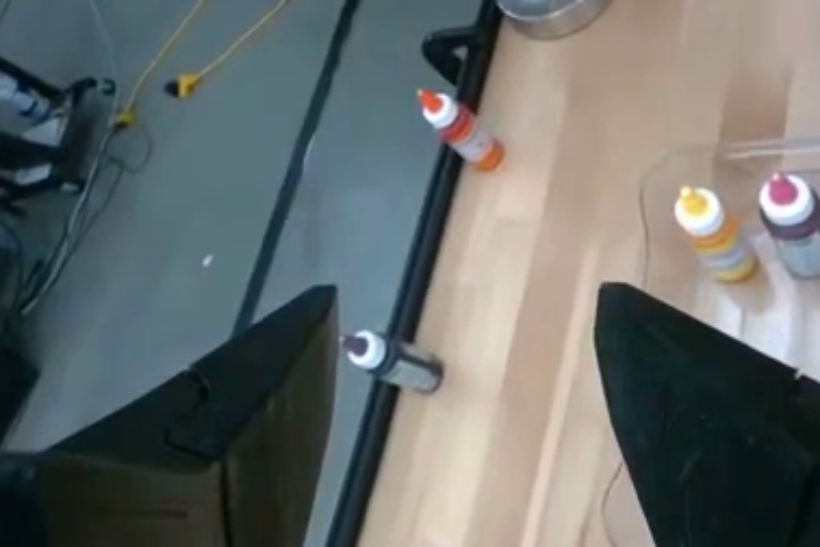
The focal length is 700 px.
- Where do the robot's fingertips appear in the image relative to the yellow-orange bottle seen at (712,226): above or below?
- The robot's fingertips appear below the yellow-orange bottle seen at (712,226) in the image.
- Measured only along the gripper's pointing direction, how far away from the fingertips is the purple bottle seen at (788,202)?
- The purple bottle seen at (788,202): 29.0 cm.
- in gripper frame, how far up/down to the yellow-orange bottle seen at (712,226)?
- Go 11.0 cm down.
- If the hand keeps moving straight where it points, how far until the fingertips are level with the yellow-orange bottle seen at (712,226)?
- Still 31.1 cm.
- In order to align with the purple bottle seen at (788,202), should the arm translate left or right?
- I'm going with right.
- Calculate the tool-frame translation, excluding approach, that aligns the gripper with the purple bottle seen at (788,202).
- Move the gripper 21.3 cm right and 8.7 cm down.
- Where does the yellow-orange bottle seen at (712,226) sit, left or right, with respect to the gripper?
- Right for the yellow-orange bottle seen at (712,226).
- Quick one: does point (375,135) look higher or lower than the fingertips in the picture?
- Point (375,135) is higher in the picture.
